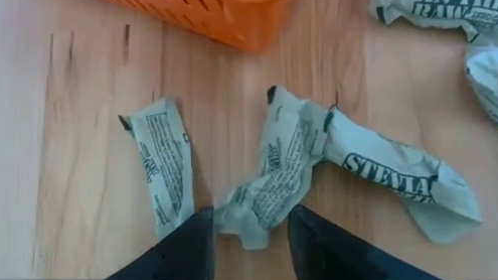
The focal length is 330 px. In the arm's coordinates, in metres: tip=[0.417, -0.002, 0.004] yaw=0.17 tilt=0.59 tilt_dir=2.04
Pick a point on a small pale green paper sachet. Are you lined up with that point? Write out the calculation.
Small pale green paper sachet: pixel (310, 134)
Where the gripper would land: (254, 220)
Gap right in the picture ≈ 0.019 m
Gap up in the picture ≈ 0.027 m
Picture right, in the arm's axes = (cos(yaw), sin(yaw)) = (cos(0.17), sin(0.17)) = (0.986, 0.169)
Picture up, in the arm's axes = (-sin(yaw), cos(yaw)) = (-0.169, 0.986)
Move = gap right * picture right + gap up * picture up = 0.019 * (0.986, 0.169) + 0.027 * (-0.169, 0.986) = (0.014, 0.030) m
Target = tip + move = (0.417, -0.002) + (0.014, 0.030) = (0.431, 0.028) m
Distance to move = sqrt(0.014^2 + 0.030^2) = 0.033 m
Lined up (within 0.02 m)? 0.033 >= 0.02, so no
